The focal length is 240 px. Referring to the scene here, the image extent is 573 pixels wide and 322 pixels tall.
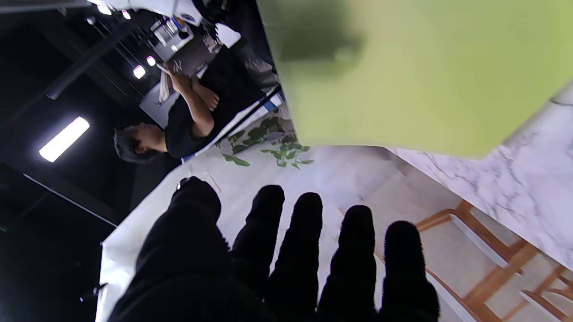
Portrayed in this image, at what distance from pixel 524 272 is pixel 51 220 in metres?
3.71

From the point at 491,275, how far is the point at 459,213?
12.5 centimetres

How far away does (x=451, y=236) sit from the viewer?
0.51 meters

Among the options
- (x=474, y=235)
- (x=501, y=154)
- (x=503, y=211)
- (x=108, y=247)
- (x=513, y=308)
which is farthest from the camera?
(x=108, y=247)

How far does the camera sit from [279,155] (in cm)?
80.3

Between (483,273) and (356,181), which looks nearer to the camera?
(483,273)

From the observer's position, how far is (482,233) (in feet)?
1.59

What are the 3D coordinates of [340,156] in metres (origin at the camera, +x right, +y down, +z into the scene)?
(0.168, -0.041, 0.695)

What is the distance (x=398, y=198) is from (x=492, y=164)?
29.3cm

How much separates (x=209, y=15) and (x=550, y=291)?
2.108 ft

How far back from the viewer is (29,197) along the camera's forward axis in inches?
97.32

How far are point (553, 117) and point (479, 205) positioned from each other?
237mm

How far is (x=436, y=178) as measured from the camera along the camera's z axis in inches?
18.59

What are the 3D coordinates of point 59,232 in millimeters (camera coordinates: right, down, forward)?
(-2512, 698, 2735)

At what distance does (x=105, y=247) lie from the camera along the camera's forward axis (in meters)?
1.04

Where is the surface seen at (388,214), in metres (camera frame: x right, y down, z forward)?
(0.261, 0.107, 0.596)

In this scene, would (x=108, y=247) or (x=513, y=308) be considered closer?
(x=513, y=308)

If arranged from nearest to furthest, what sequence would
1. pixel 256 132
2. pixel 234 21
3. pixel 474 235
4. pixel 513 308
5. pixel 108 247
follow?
pixel 234 21
pixel 513 308
pixel 474 235
pixel 256 132
pixel 108 247

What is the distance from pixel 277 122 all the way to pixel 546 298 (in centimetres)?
80.8

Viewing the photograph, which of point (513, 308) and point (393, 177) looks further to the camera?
point (393, 177)

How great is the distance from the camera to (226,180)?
2.754ft

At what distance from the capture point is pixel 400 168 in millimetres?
611

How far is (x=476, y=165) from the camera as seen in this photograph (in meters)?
0.35
